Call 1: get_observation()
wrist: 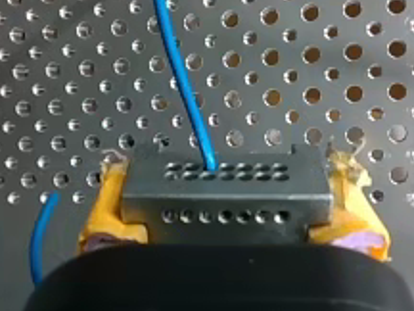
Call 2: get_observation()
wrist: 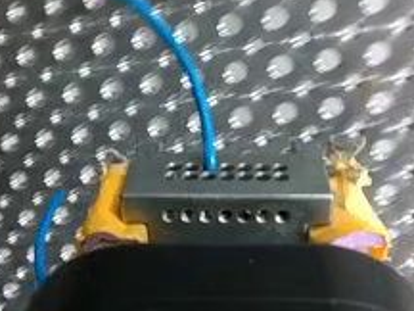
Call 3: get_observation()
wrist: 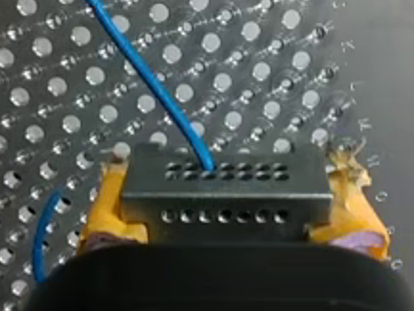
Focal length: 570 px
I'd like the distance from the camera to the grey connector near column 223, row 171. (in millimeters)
129
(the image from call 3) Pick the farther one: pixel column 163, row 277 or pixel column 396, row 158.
pixel column 396, row 158
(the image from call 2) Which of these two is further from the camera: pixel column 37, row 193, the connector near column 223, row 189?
pixel column 37, row 193
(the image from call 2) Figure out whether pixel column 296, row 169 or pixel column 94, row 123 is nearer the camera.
pixel column 296, row 169
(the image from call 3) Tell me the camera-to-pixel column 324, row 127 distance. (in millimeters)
287
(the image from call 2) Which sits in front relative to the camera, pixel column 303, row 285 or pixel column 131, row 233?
pixel column 303, row 285
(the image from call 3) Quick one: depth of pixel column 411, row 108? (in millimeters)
281
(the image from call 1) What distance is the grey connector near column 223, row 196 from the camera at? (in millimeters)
122
